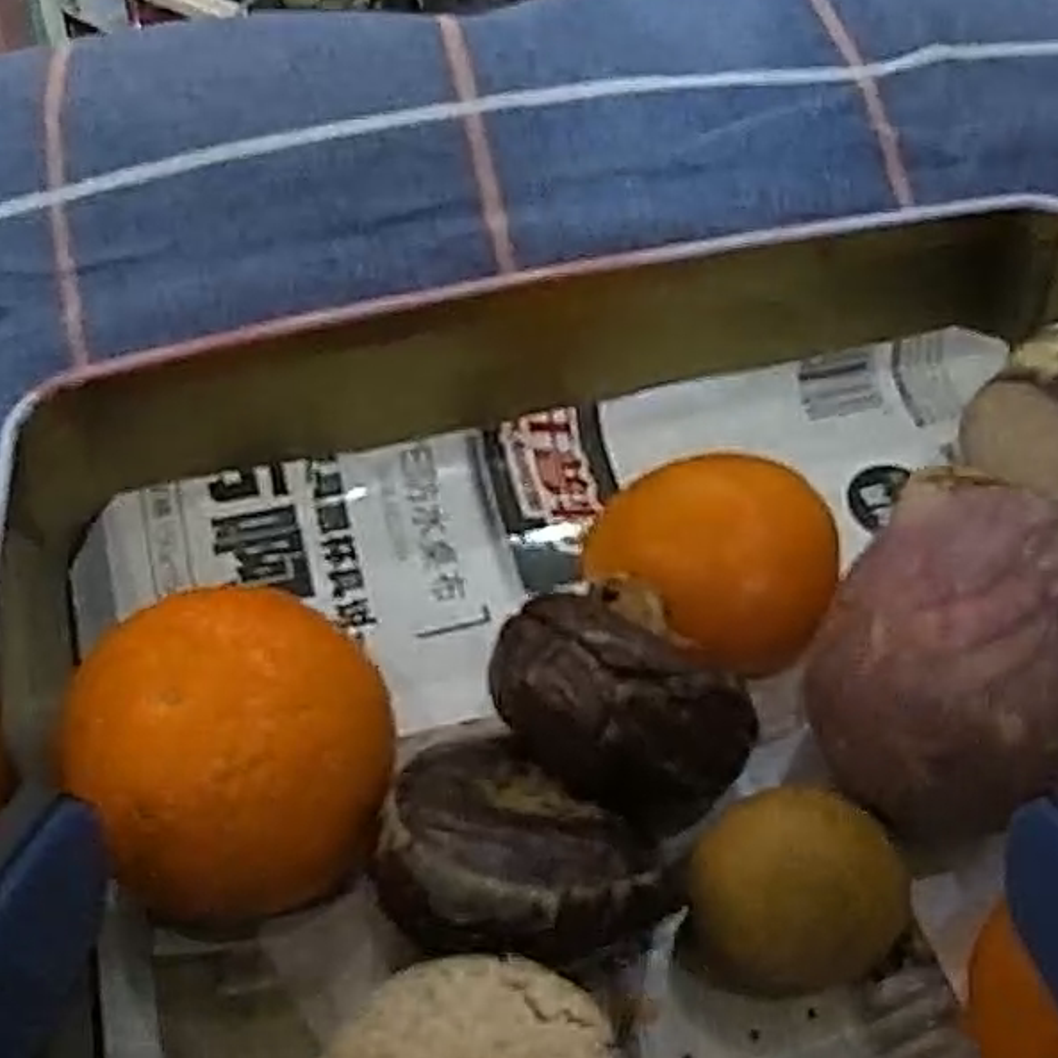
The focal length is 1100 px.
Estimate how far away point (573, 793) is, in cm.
13.5
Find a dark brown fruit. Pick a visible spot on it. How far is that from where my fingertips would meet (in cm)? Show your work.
Where the fingertips would meet: pixel (548, 772), depth ≈ 13.1 cm
Dark brown fruit: pixel (616, 712), depth ≈ 13.4 cm
Forward = object depth - fingertip depth = 13.4 - 13.1 = 0.3 cm
Right of the fingertips ≈ 0.8 cm
Down from the fingertips ≈ -0.7 cm
Total distance = sqrt(forward^2 + right^2 + down^2) = sqrt(0.3^2 + 0.8^2 + (-0.7)^2) = 1.1 cm
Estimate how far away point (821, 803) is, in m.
0.131
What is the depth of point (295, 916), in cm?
14.6
